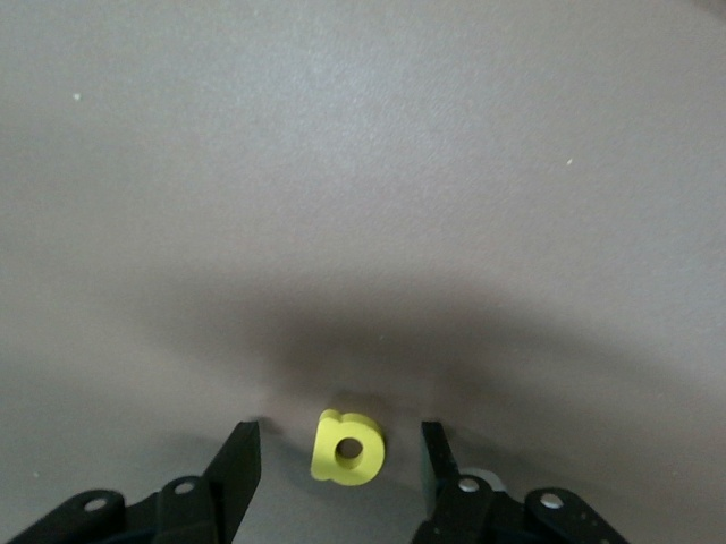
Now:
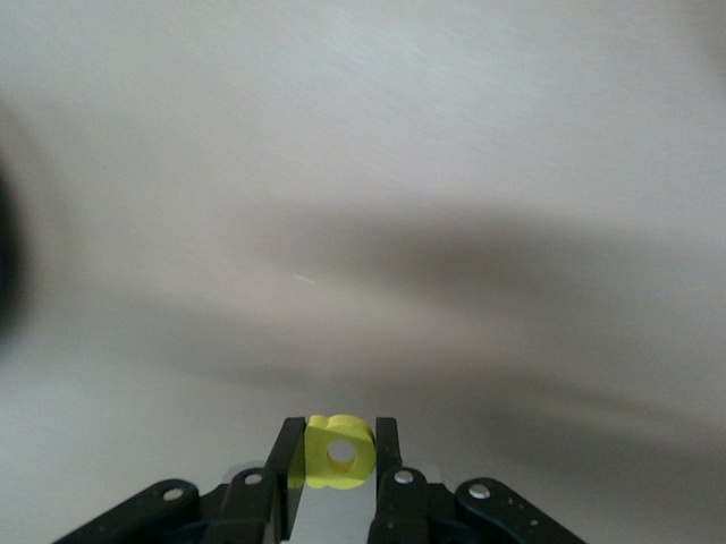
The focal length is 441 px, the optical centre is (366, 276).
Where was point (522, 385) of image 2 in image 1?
[348, 282]
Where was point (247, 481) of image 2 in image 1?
on the gripper
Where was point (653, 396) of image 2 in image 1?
[508, 308]
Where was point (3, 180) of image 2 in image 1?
out of view
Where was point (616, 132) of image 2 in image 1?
out of view
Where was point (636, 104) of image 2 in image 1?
out of view
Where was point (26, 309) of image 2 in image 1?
out of view
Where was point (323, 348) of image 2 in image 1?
[84, 205]
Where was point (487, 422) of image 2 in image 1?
[299, 333]
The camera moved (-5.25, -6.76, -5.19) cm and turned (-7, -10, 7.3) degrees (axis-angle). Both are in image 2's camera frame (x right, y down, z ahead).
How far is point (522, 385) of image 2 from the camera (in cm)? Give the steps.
Same point in image 1: (348, 282)
Lens distortion: small
With the camera's turn undone = (348, 282) rotated by (7, 10, -7.3) degrees = (423, 225)
Disparity in y = 225 - 385 = -160 px
Pixels from centre = 225 - 276 = -51 px
Depth = (focal length × move down - pixels from centre × move ahead) / disparity = (441 × (-6.76) - (-51) × (-5.19)) / (-160) = (-2981.16 - 264.69) / (-160) = -3245.85 / (-160) = 20.3 cm
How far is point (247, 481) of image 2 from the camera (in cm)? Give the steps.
Same point in image 1: it moves with the camera, so can't triangulate
Estimated depth ≈ 11.6 cm
